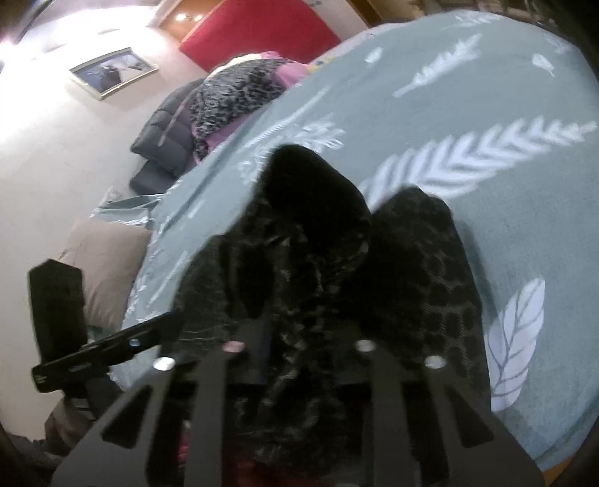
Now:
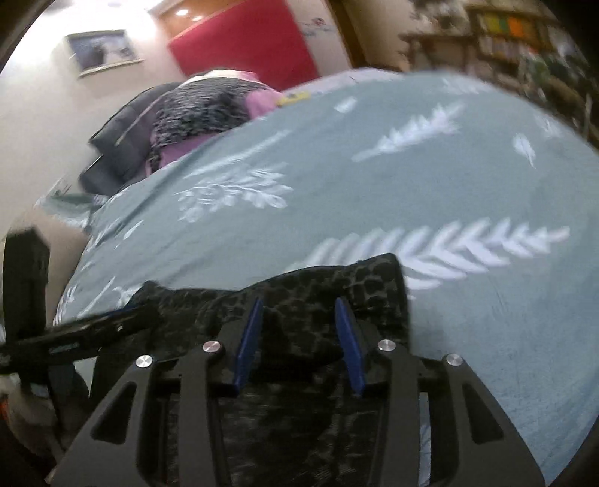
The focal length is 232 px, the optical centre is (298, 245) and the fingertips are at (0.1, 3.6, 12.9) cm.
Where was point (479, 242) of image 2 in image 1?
[521, 137]
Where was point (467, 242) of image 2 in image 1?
[511, 138]
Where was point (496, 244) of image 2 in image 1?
[536, 138]
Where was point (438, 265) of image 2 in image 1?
[489, 159]
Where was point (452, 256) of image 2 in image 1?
[500, 150]
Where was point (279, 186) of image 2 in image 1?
[332, 132]
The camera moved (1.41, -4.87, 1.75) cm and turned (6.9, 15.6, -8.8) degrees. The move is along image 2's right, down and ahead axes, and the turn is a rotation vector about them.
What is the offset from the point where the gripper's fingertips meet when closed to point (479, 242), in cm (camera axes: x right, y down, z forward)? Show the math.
In image 1: (521, 137)
Lens distortion: too large to triangulate
Depth by eye ~ 15.6 cm
Right of the camera ~ 15.8 cm
Down from the camera ~ -0.3 cm
Offset = (right, down, depth) - fingertips = (15.8, -0.3, 15.6) - (0.1, 3.6, 12.9) = (15.7, -3.9, 2.7) cm
Between the fingers? no
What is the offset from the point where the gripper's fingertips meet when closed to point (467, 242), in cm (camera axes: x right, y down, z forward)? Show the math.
In image 1: (511, 138)
Lens distortion: too large to triangulate
Depth by eye ~ 16.3 cm
Right of the camera ~ 14.8 cm
Down from the camera ~ -0.3 cm
Offset = (right, down, depth) - fingertips = (14.8, -0.3, 16.3) - (0.1, 3.6, 12.9) = (14.7, -3.9, 3.4) cm
Between the fingers? no
